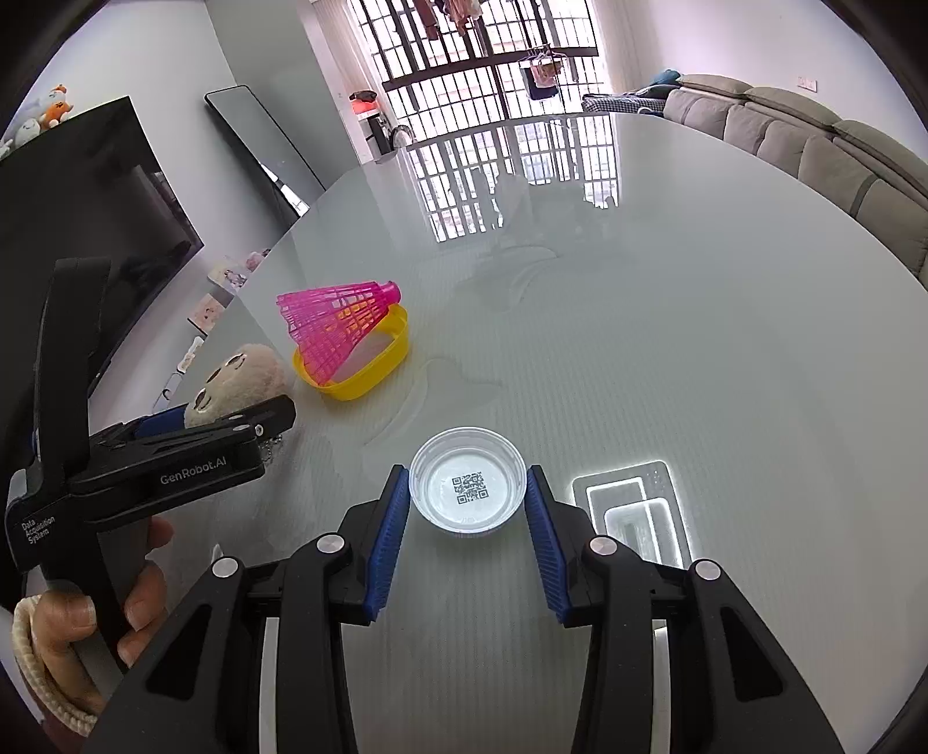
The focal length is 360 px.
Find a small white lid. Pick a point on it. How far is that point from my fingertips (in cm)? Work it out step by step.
Where the fingertips would meet: pixel (468, 495), depth ≈ 12.9 cm
Small white lid: pixel (468, 472), depth ≈ 12.7 cm
Forward = object depth − fingertip depth = 12.7 − 12.9 = -0.2 cm
Right of the fingertips ≈ 0.0 cm
Down from the fingertips ≈ -0.9 cm
Straight-line distance = √(forward² + right² + down²) = √((-0.2)² + 0.0² + (-0.9)²) = 0.9 cm
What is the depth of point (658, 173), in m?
0.323
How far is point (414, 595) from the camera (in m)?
0.121
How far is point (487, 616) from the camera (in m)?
0.110
